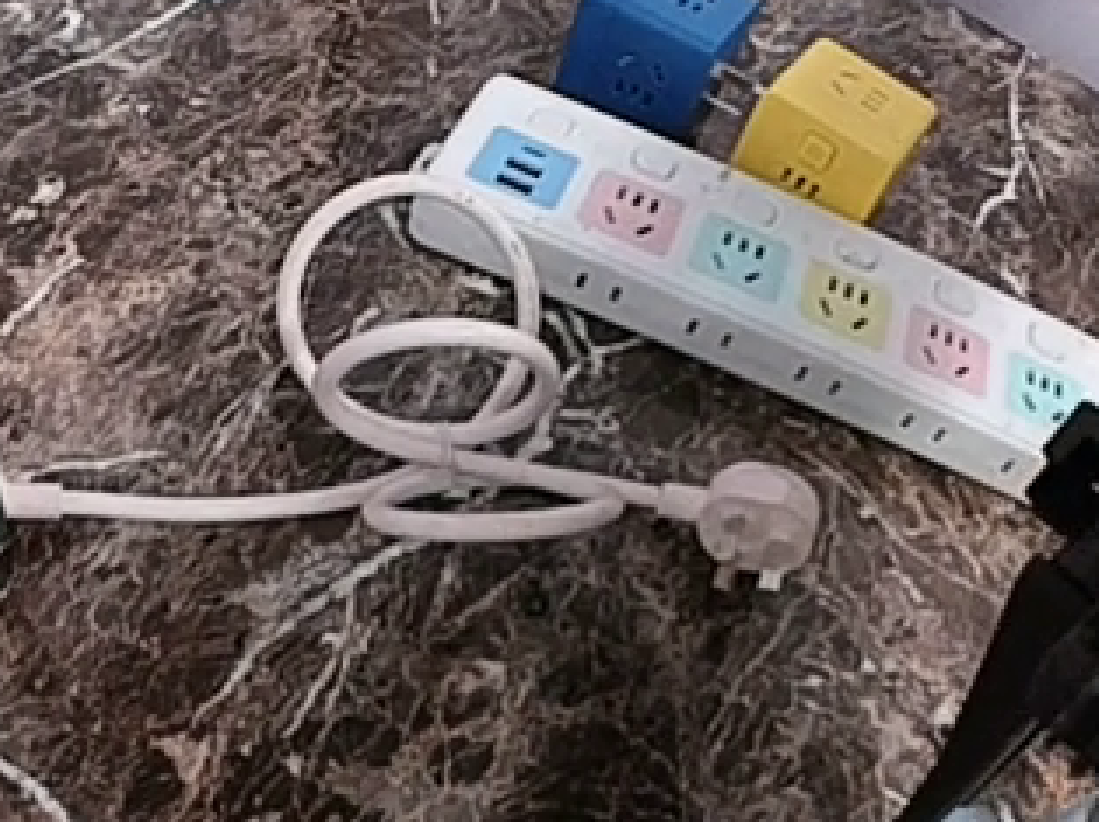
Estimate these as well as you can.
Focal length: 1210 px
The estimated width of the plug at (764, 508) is four centimetres.
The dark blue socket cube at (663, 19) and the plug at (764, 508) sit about twenty-one centimetres from each other.
